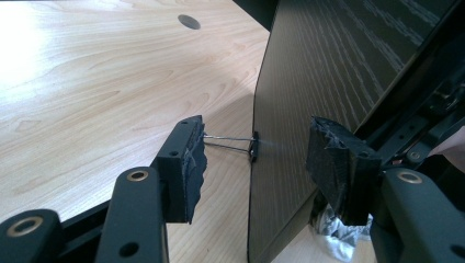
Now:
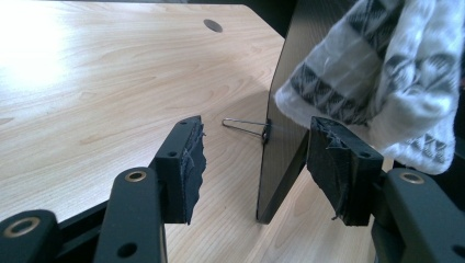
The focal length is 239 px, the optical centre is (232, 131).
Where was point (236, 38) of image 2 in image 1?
[216, 35]
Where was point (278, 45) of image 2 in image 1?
[262, 39]
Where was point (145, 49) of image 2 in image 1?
[106, 57]
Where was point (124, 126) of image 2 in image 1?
[78, 160]
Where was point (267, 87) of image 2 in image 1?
[252, 90]
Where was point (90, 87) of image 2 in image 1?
[32, 112]
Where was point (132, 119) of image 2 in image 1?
[88, 150]
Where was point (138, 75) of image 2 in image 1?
[97, 90]
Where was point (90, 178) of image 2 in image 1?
hidden
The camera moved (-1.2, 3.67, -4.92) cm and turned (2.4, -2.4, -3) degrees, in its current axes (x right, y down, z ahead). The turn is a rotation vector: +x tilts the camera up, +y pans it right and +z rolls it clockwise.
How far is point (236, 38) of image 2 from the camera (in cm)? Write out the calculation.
In image 1: (216, 35)
Lens distortion: small
Without the rotation = (216, 35) rotated by (-2.4, 2.4, 3) degrees = (231, 46)
Parallax in y = 46 - 38 = 8 px, too small to triangulate
Depth by eye ≈ 56.4 cm
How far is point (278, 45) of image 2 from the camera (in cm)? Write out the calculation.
In image 1: (262, 39)
Lens distortion: small
Without the rotation = (262, 39) rotated by (-2.4, 2.4, 3) degrees = (276, 52)
Parallax in y = 52 - 45 = 7 px, too small to triangulate
Depth by eye ≈ 65.6 cm
